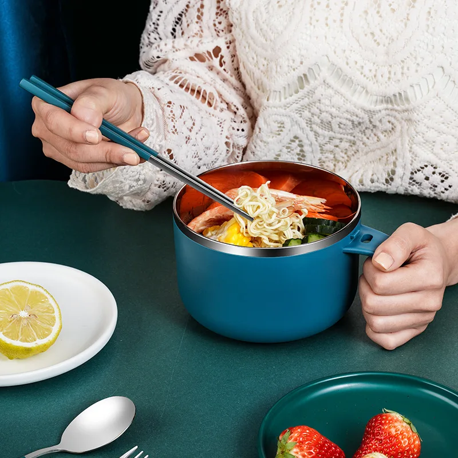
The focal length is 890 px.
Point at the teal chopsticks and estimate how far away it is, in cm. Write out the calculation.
Pixel: (130, 143)
Edge pixels: (22, 78), (252, 219)
Apparent size = √((252 − 22)² + (219 − 78)²) = 270 px
Physical size ≈ 21.0 cm
Distance = focal length × physical size ÷ apparent size = 890 × 21.0 ÷ 270 = 69.2 cm
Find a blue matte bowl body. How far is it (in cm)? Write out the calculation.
Pixel: (271, 276)
Edge pixels: (178, 289), (386, 236)
Apparent size = √((386 − 178)² + (289 − 236)²) = 215 px
Physical size ≈ 16.2 cm
Distance = focal length × physical size ÷ apparent size = 890 × 16.2 ÷ 215 = 67.1 cm
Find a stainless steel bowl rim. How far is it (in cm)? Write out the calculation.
Pixel: (268, 251)
Edge pixels: (178, 228), (357, 223)
Apparent size = √((357 − 178)² + (228 − 223)²) = 179 px
Physical size ≈ 13.1 cm
Distance = focal length × physical size ÷ apparent size = 890 × 13.1 ÷ 179 = 65.1 cm
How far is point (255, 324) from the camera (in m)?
0.672
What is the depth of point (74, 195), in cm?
95.0
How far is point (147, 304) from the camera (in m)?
0.754
